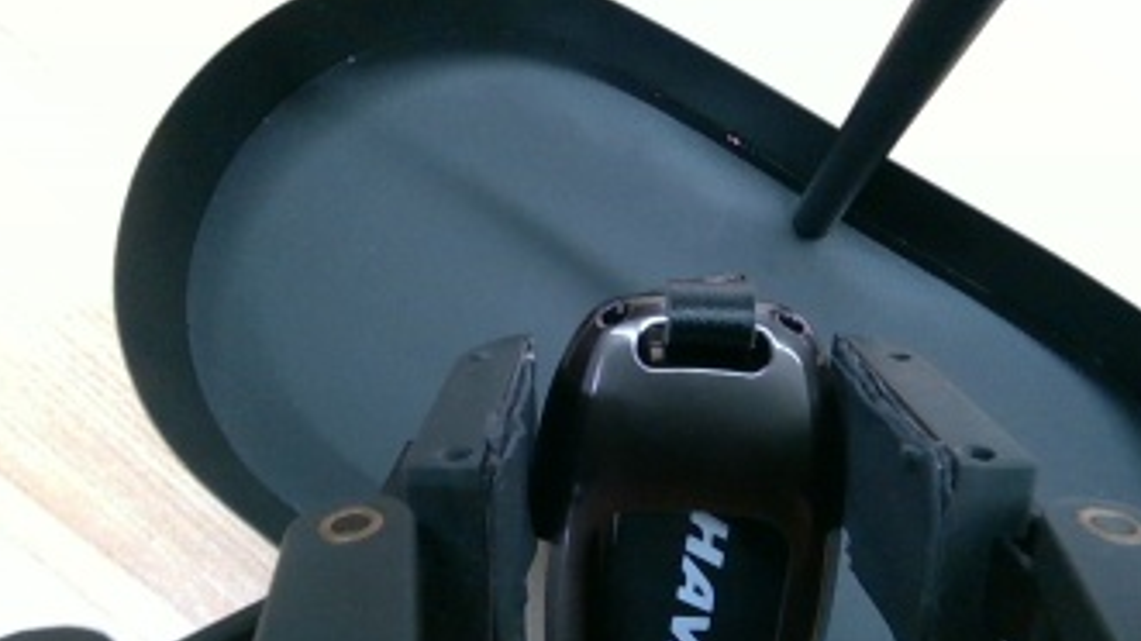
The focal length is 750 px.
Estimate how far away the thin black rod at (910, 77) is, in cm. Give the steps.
Actual size ~ 1.2 cm
Opposite edges: (880, 56), (933, 94)
Size in the image = sqrt((933 - 880)**2 + (94 - 56)**2) = 65 px
Distance from the camera = focal length * actual size / size in the image = 750 * 1.2 / 65 = 13.8 cm
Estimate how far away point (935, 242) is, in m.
0.197
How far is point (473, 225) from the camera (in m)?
0.209
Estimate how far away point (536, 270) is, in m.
0.206
